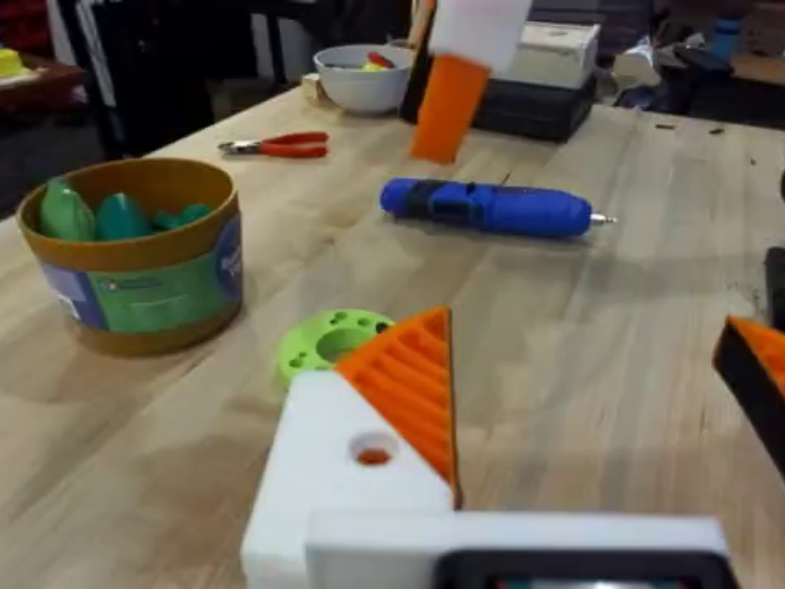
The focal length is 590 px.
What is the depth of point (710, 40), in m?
1.69
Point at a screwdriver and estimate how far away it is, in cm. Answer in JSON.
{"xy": [483, 206], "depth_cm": 56.4}
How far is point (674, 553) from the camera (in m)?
0.10
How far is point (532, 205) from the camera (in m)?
0.56
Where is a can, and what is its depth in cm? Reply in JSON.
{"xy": [134, 254], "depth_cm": 36.8}
